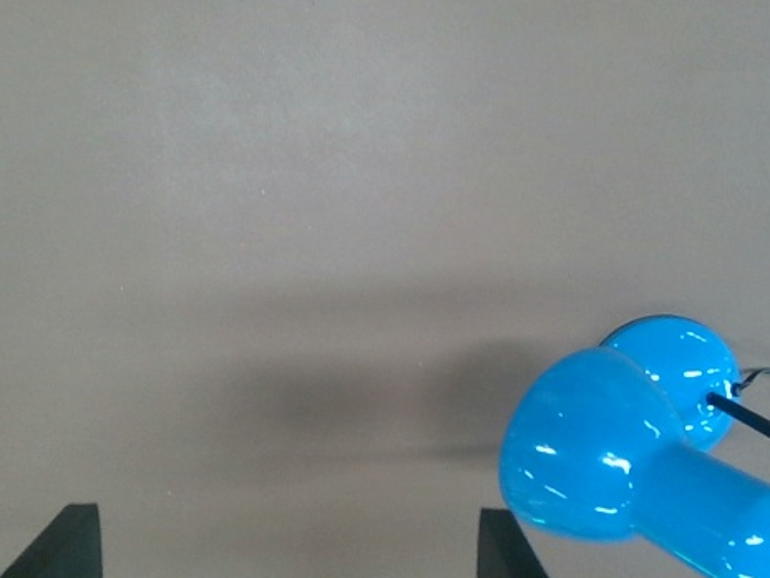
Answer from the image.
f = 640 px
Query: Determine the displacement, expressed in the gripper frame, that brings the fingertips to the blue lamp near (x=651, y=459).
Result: Right 170 mm, then down 45 mm, then forward 154 mm
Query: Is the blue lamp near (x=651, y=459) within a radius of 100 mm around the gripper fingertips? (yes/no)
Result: No
